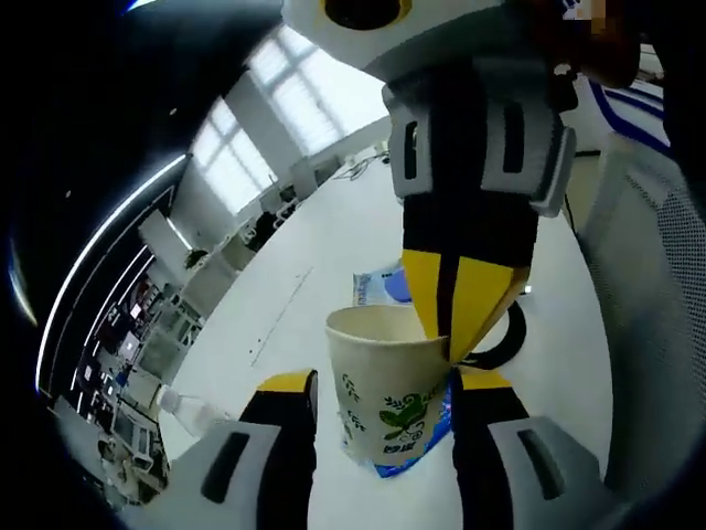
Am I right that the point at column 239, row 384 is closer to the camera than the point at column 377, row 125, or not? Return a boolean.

true

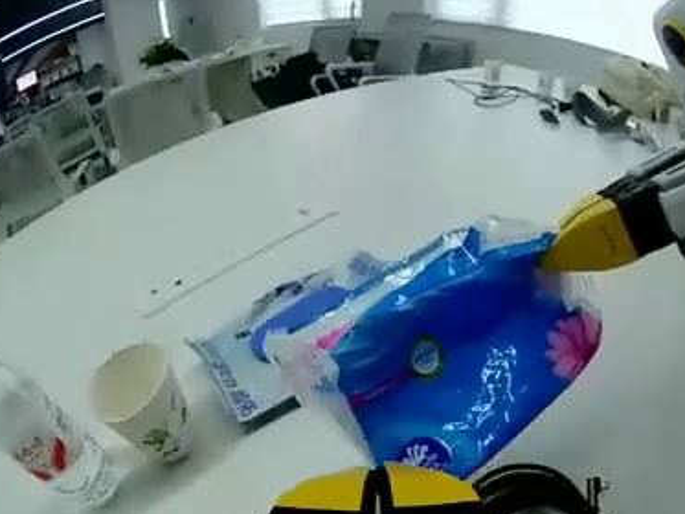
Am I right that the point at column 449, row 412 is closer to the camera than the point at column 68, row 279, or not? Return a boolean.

true

